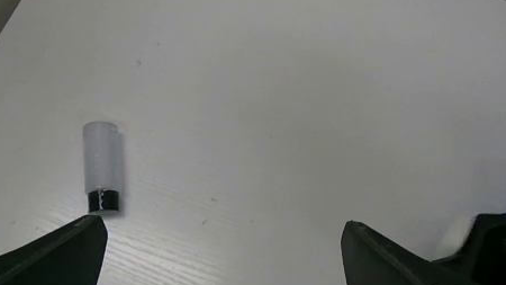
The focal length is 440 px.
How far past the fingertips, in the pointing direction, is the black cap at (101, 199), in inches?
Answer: 6.7 in ahead.
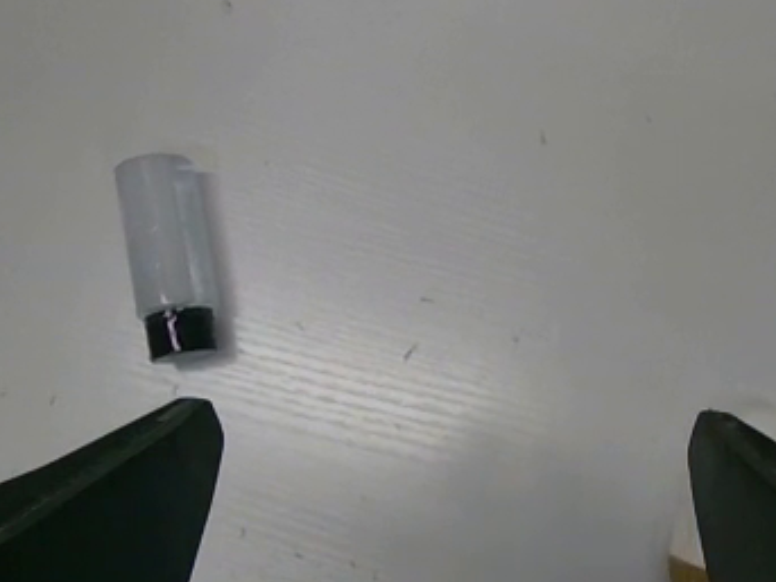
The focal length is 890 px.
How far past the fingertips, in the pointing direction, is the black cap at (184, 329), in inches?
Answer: 6.4 in ahead.
